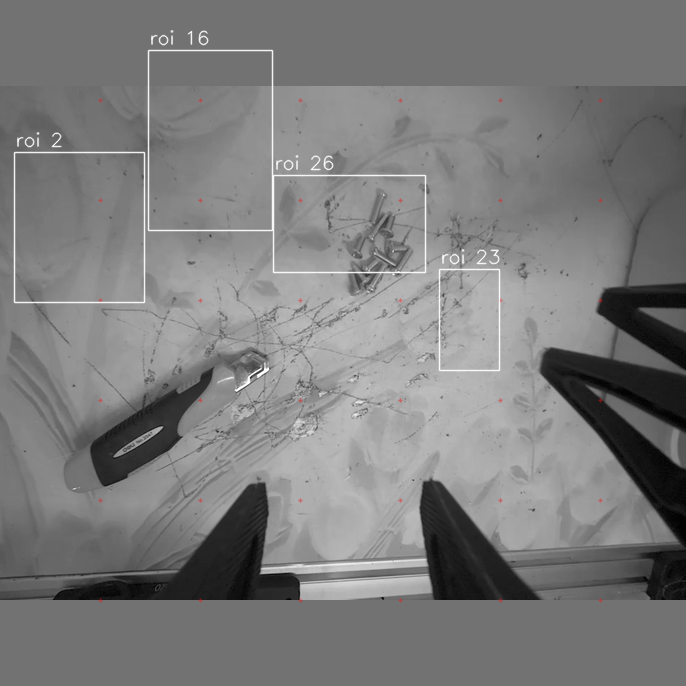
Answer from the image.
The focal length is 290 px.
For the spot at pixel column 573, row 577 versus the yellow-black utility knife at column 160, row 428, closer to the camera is the yellow-black utility knife at column 160, row 428.
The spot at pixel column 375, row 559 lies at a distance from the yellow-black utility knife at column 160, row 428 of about 8.9 inches.
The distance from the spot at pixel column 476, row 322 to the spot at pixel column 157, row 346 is 10.3 inches.
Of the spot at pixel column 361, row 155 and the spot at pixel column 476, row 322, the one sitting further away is the spot at pixel column 476, row 322.
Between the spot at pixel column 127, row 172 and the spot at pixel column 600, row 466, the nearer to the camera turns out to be the spot at pixel column 127, row 172.
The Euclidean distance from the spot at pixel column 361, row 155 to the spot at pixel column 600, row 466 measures 14.7 inches.
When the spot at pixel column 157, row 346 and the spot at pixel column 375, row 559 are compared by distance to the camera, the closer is the spot at pixel column 157, row 346.
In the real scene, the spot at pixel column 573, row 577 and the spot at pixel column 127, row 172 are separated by 21.8 inches, point to point.
